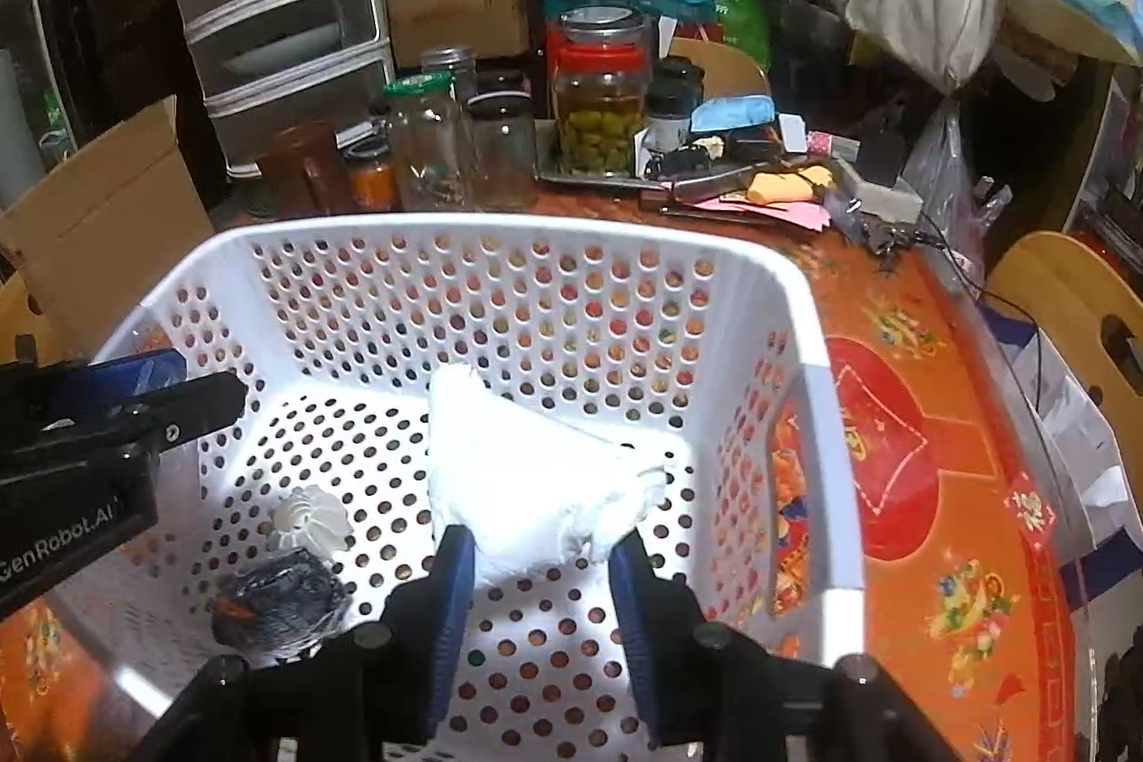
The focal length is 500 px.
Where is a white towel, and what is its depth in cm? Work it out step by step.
Pixel: (543, 492)
Edge pixels: (478, 584), (555, 421)
Span in pixels = √((555 − 478)² + (584 − 421)²) = 180 px
Physical span ≈ 5.0 cm
Distance from the camera = focal length × physical span / span in pixels = 500 × 5.0 / 180 = 13.9 cm
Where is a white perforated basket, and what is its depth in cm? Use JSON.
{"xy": [678, 346], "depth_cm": 22.1}
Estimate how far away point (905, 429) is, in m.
0.26
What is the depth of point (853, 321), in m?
0.33
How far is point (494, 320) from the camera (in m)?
0.24
